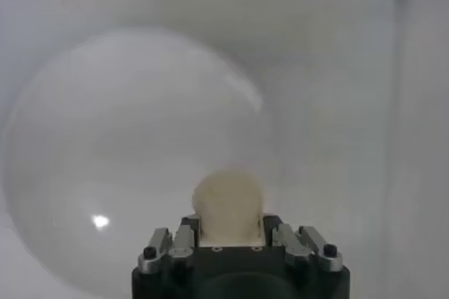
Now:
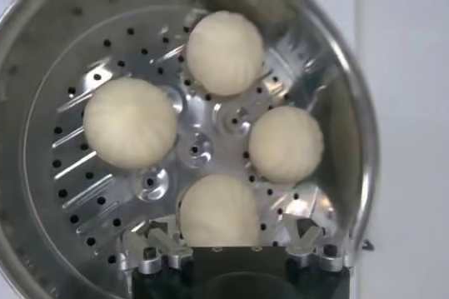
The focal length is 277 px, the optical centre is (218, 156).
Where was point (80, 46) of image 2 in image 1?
out of view
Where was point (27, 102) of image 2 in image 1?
out of view
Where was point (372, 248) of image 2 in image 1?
out of view
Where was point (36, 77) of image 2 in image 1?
out of view
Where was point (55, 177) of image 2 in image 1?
out of view
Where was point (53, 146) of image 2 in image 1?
out of view
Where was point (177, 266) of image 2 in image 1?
moved
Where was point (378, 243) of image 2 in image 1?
out of view
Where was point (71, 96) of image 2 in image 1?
out of view
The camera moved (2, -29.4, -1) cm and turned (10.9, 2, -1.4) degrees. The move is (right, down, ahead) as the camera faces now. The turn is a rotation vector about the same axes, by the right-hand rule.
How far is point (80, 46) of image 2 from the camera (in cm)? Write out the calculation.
In image 1: out of view, so can't triangulate
Estimated depth ≈ 23.5 cm
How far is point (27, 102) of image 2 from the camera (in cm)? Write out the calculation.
In image 1: out of view, so can't triangulate
Estimated depth ≈ 21.4 cm
